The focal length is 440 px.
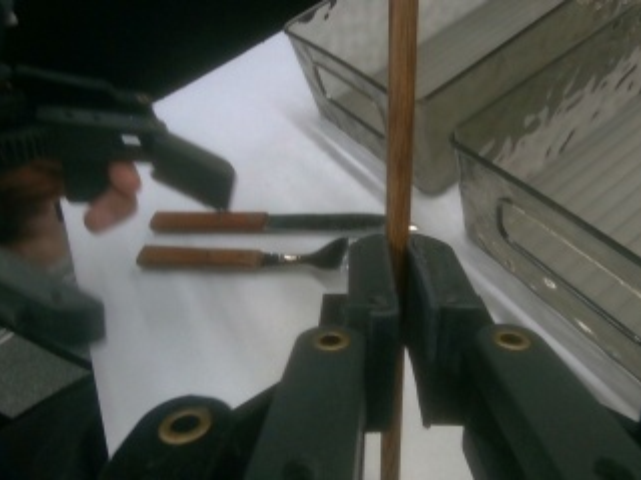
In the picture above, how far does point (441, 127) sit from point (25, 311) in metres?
0.204

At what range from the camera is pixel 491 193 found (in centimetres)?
19.3

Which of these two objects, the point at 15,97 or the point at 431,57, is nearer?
the point at 15,97

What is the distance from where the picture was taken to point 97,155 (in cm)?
19.6

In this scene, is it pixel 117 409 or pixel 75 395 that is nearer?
pixel 117 409

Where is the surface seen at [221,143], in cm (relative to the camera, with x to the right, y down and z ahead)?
(-8.6, -8.5, 38.9)

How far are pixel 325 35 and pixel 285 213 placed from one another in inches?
5.72

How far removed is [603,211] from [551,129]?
0.180ft

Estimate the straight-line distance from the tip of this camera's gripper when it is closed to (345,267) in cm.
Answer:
16.0

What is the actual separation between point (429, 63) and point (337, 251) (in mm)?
206

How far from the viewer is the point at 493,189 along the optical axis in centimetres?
18.8

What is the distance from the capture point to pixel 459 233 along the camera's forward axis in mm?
257

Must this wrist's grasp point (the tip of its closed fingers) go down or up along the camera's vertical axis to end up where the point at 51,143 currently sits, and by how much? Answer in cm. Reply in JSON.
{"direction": "up", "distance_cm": 4.7}

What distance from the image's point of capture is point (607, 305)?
7.92 inches

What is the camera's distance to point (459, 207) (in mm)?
268

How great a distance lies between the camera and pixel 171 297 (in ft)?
0.989

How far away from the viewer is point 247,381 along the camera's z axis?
24.6 cm

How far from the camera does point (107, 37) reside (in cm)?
83.2

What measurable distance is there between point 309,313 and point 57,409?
23.0cm

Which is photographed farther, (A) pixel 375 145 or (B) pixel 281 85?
(B) pixel 281 85

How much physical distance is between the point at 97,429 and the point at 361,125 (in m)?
0.269

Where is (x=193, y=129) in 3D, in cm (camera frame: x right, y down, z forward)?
(-11.7, -10.3, 41.6)

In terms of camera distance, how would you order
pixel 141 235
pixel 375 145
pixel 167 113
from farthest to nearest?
1. pixel 167 113
2. pixel 141 235
3. pixel 375 145

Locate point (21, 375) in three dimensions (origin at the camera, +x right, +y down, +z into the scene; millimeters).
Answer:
(-772, 351, 1192)

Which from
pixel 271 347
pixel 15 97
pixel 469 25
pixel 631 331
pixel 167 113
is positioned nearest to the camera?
pixel 631 331

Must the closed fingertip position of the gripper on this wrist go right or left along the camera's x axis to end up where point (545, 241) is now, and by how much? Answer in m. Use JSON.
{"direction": "right", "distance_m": 0.100}

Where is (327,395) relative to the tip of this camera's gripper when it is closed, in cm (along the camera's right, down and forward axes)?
(-1.8, 1.3, -5.7)
